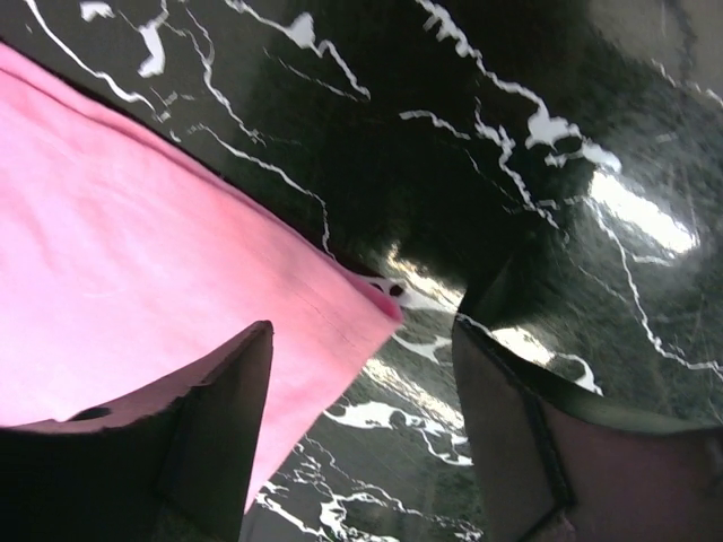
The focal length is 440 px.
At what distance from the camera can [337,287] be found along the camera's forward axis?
154 mm

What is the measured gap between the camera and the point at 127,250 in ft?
0.57

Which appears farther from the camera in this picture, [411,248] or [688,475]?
[411,248]

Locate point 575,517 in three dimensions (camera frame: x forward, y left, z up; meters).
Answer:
(0.068, -0.032, -0.037)

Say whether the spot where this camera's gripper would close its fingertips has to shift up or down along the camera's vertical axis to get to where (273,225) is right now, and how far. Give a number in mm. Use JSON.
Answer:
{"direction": "up", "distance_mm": 36}

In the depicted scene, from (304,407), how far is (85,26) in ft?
0.51

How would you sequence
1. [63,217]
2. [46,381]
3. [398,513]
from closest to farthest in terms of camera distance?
1. [63,217]
2. [398,513]
3. [46,381]

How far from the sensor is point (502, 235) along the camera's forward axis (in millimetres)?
131

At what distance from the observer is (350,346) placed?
0.16 meters

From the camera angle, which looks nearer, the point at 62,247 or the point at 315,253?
the point at 315,253

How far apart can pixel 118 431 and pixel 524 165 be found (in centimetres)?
11.1

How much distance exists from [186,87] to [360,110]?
57 mm

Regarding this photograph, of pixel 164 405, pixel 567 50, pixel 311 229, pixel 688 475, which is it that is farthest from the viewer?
pixel 311 229

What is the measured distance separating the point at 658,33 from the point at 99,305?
0.22m

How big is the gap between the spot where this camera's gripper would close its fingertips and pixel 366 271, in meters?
0.02

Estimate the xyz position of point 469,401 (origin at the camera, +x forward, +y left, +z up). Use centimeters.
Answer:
(12.9, -3.0, -3.7)

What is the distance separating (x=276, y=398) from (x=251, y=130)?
111 millimetres

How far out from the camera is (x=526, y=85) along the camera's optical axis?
0.364ft

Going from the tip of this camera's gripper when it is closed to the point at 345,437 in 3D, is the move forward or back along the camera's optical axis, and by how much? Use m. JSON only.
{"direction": "forward", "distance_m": 0.045}

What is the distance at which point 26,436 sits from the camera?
43 mm

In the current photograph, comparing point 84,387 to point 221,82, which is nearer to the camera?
point 221,82

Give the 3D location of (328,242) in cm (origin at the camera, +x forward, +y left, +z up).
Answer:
(14.9, 1.3, 1.1)

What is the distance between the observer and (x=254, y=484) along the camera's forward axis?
0.23 metres

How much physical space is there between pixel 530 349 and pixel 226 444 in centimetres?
9.9

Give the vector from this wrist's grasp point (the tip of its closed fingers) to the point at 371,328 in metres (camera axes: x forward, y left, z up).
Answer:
(0.006, -0.004, 0.001)

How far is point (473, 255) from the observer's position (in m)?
0.14

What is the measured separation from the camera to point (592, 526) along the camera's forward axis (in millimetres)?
65
